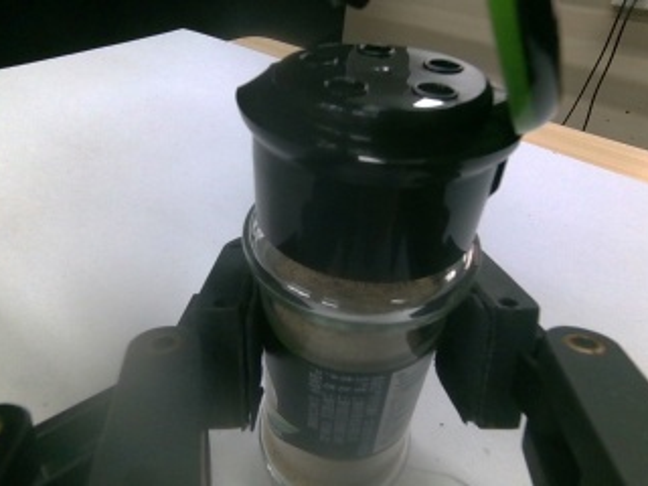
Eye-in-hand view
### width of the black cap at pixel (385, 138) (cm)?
My estimate is 3.0cm.

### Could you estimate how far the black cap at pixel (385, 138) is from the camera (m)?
It's about 0.047m away.

